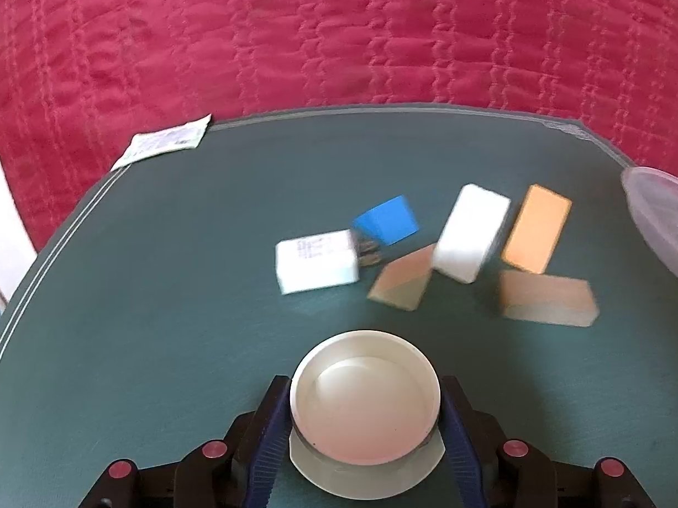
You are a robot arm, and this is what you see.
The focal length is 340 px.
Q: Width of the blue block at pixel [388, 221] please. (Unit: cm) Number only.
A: 3.6
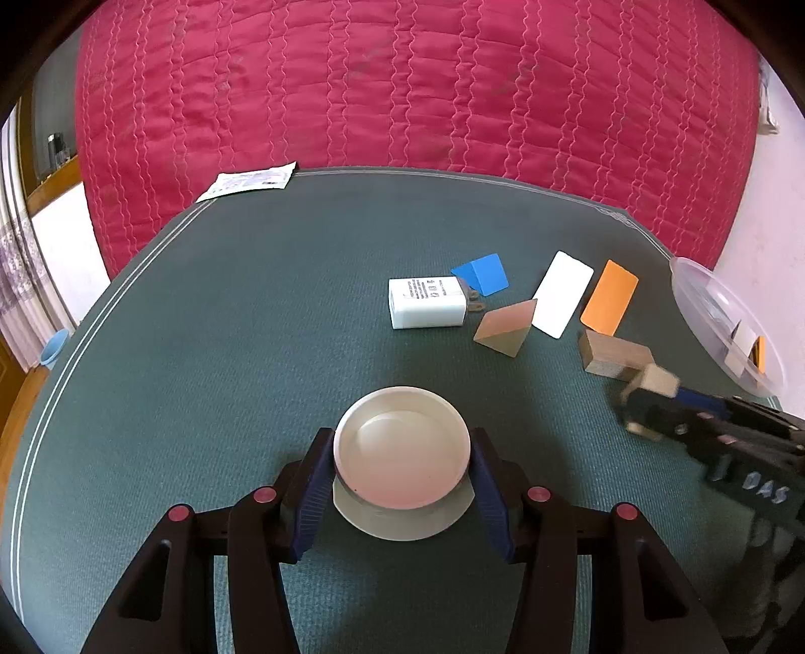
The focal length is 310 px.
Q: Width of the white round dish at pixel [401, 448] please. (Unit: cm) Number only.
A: 4.9
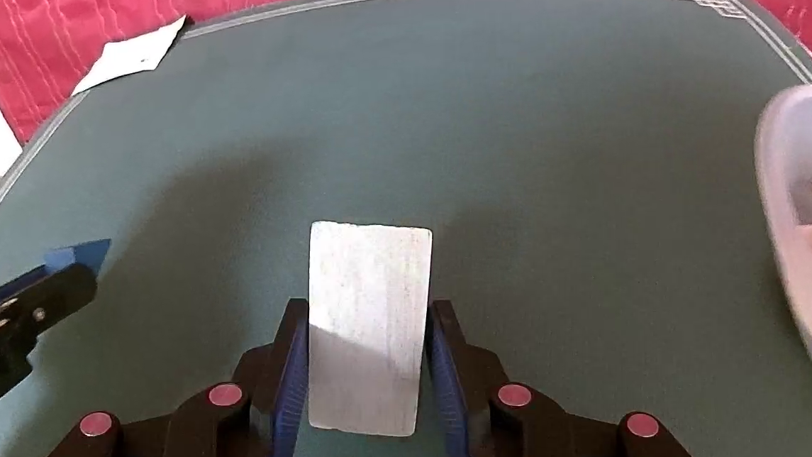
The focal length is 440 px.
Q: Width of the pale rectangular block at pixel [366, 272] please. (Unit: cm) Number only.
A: 2.9
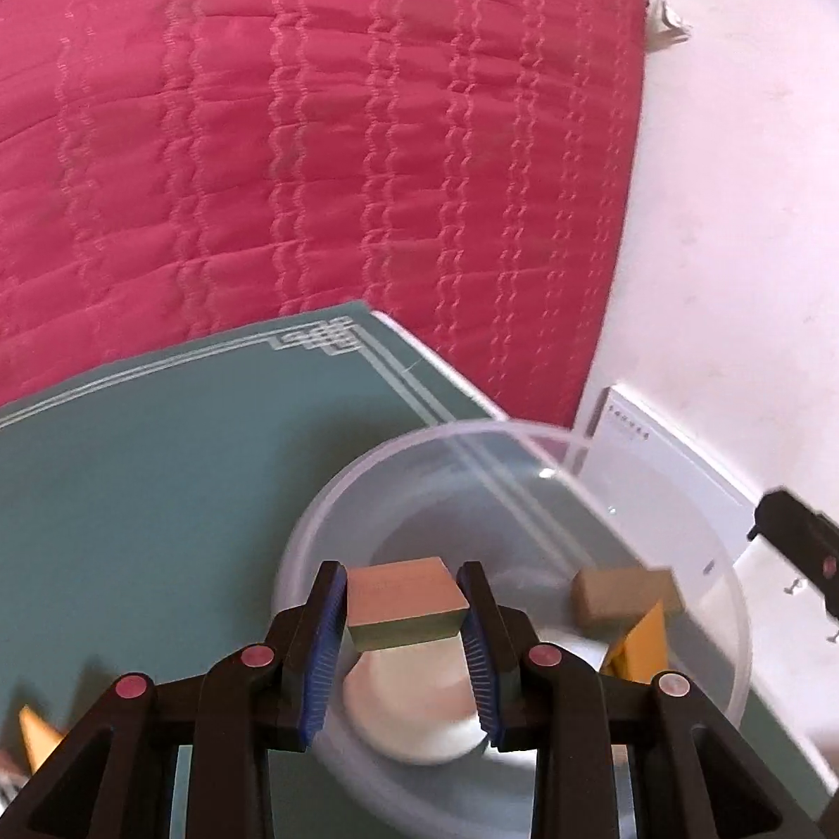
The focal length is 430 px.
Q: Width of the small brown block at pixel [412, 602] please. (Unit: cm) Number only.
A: 2.9
